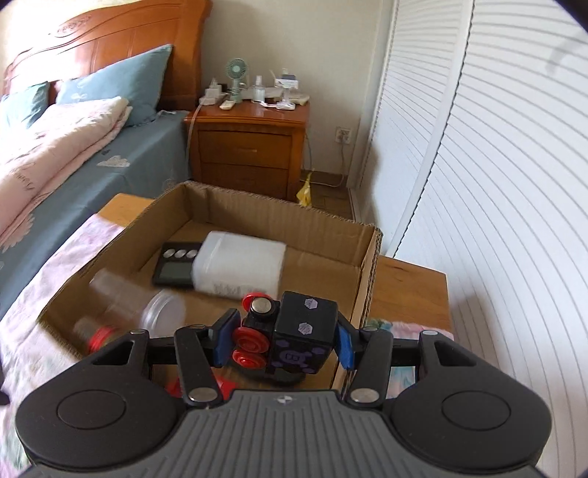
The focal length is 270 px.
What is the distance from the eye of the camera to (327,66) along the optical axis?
1.080 m

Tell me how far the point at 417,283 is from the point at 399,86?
87.8 centimetres

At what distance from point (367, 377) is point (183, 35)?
1345mm

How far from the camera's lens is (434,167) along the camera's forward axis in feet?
1.772

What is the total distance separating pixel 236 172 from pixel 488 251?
979 millimetres

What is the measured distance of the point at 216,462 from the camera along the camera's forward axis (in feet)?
0.110

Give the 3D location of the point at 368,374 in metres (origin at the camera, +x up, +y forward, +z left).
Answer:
(-0.033, 0.065, -0.022)

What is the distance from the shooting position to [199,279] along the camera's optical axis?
25.8 cm

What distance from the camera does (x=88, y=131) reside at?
0.694m

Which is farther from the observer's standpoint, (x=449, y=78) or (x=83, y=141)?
(x=83, y=141)

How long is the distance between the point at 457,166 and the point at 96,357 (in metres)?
0.578

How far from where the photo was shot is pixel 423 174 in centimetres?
59.3

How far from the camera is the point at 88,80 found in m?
0.841

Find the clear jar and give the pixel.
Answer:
(147, 305)

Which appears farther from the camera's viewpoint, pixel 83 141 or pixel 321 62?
pixel 321 62

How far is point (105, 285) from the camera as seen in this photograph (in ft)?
0.694

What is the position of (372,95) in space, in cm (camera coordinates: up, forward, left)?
(75.7, 112.3, -42.9)

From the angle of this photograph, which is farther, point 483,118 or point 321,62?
point 321,62
